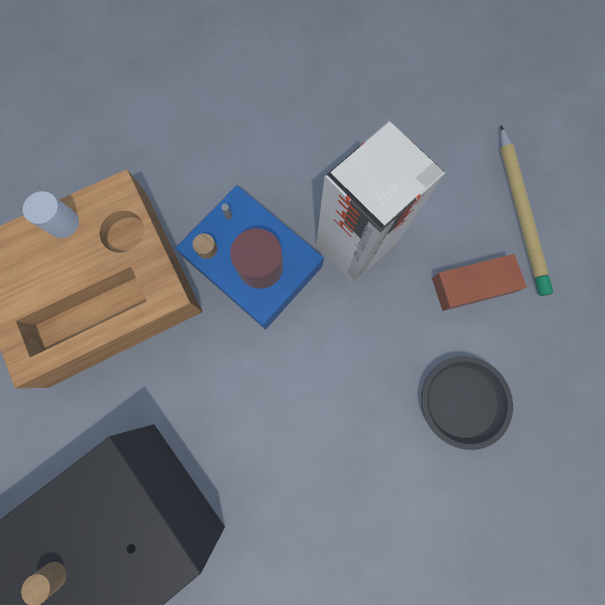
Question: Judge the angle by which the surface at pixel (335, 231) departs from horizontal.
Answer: 90 degrees

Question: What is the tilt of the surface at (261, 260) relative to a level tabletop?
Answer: 0 degrees

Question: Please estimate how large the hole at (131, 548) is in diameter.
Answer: 0.4 cm

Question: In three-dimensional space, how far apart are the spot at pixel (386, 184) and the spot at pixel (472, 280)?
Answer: 11.5 cm

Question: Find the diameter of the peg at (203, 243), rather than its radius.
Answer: 1.3 cm

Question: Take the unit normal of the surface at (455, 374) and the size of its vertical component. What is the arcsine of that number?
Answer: 90 degrees

